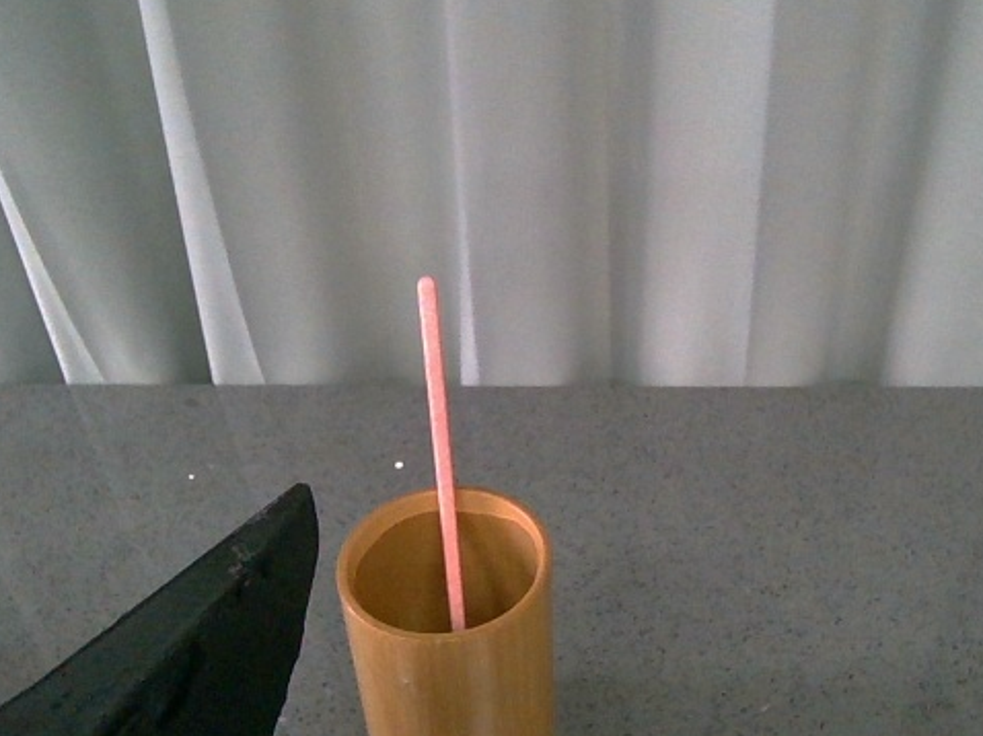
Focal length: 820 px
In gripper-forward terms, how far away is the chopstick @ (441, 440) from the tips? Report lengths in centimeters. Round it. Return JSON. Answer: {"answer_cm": 18}
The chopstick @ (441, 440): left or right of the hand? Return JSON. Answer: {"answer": "left"}
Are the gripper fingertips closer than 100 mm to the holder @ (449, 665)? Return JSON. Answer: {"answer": false}
